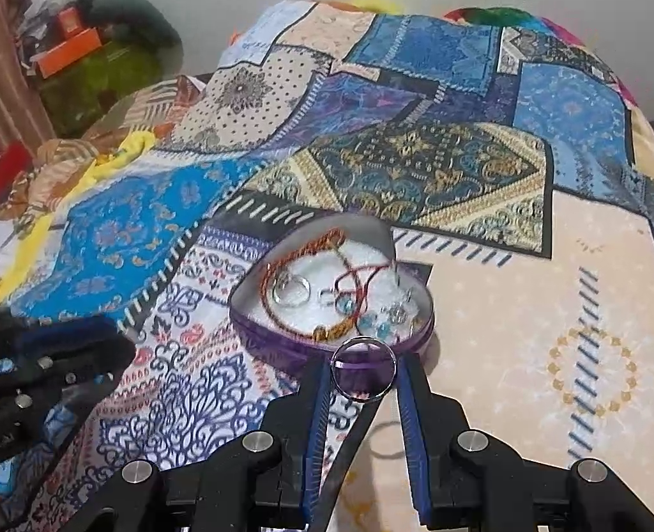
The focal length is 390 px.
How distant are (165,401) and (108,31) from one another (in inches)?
66.29

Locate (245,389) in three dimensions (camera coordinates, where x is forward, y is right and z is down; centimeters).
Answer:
(19.0, -4.2, 6.2)

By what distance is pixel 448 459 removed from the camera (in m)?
0.072

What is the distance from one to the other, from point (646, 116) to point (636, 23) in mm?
408

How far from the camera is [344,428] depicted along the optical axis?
16.5cm

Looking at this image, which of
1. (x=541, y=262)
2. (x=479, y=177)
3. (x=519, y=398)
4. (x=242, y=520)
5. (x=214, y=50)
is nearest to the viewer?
(x=242, y=520)

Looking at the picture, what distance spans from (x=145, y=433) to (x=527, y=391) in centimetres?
20.6

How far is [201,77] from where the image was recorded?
0.980 meters

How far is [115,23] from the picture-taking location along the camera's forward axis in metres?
1.249

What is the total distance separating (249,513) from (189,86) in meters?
1.150

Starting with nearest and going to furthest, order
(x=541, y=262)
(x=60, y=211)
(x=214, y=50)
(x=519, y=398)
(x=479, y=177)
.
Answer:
(x=519, y=398), (x=541, y=262), (x=479, y=177), (x=60, y=211), (x=214, y=50)

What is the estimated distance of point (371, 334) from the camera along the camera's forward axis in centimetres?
18.5

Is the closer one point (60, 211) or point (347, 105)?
point (60, 211)

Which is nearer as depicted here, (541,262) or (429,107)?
(541,262)

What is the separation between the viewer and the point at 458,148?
1.002 ft

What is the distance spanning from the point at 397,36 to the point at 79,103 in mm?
1404

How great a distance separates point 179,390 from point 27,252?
1.456 ft

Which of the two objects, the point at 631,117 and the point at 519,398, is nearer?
the point at 519,398

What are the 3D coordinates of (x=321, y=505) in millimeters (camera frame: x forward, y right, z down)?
(138, -4, 96)

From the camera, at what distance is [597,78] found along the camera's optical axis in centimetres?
51.4

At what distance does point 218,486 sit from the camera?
0.065 metres

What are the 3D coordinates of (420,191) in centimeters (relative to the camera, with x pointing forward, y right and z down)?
(28.7, 7.0, -5.6)

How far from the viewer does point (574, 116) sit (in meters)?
0.495
